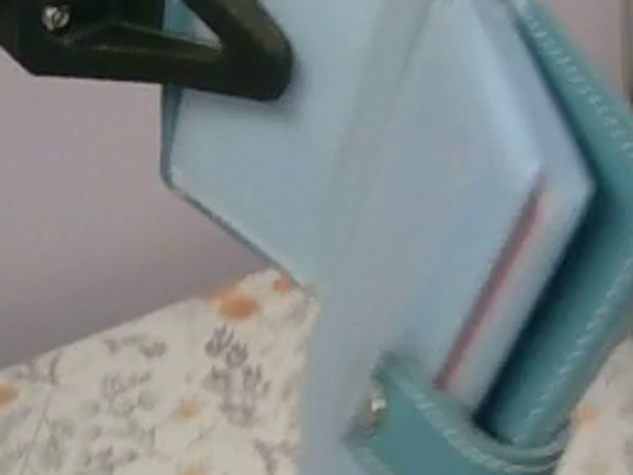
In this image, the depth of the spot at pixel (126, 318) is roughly 32.0 inches.
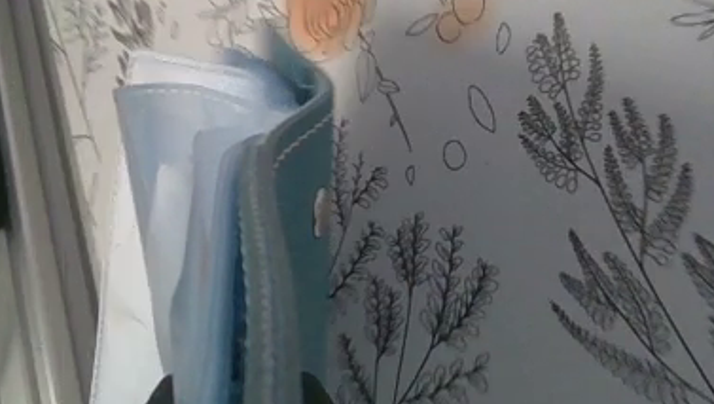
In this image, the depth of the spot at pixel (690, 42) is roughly 5.8 inches.
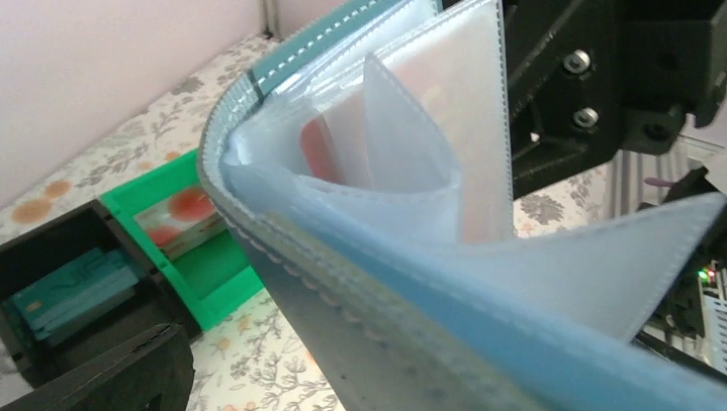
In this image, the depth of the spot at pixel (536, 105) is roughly 5.5 inches.
